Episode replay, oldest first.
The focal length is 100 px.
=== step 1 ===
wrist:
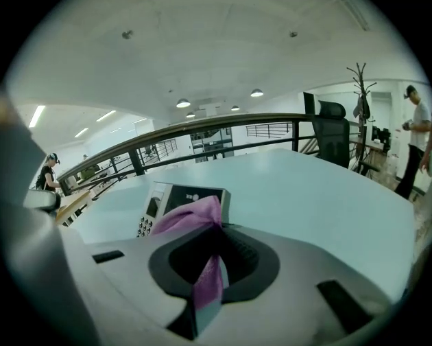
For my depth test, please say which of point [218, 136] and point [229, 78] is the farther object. point [218, 136]
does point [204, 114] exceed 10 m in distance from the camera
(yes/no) no
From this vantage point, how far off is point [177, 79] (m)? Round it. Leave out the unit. 2.9
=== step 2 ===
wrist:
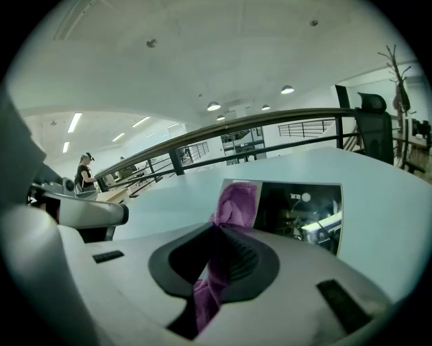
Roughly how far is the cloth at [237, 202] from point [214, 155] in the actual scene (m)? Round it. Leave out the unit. 7.2
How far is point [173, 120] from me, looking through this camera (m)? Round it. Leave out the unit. 3.6
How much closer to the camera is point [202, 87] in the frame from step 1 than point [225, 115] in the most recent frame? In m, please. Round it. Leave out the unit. 2.1
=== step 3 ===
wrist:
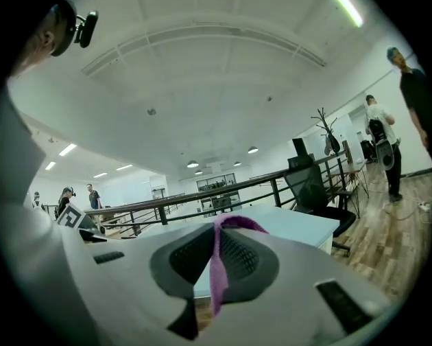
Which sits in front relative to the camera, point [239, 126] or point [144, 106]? point [144, 106]
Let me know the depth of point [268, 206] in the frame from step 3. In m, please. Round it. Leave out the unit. 0.9
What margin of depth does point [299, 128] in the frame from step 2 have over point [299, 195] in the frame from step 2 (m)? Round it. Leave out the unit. 4.1
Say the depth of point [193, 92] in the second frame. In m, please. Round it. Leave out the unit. 3.5
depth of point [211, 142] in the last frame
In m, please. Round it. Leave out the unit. 5.1
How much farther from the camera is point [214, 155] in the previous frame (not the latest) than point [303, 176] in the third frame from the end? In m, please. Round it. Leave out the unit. 6.9
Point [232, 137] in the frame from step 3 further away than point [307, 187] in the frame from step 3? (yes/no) yes
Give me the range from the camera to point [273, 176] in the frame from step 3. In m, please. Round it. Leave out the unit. 1.2
